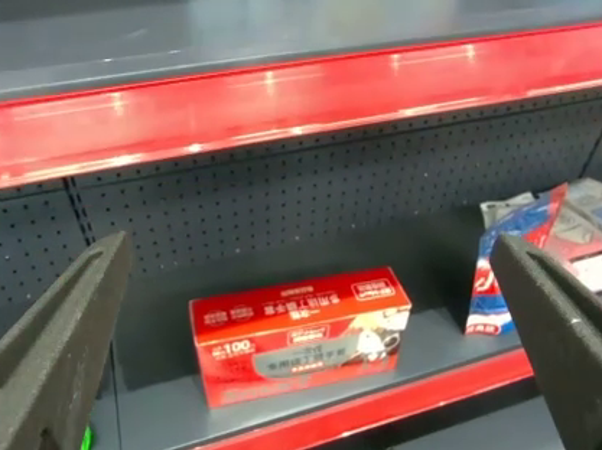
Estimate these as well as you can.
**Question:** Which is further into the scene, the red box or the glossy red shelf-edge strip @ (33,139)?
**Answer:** The more distant is the red box.

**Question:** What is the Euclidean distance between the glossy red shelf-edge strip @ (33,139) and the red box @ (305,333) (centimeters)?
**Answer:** They're about 34cm apart.

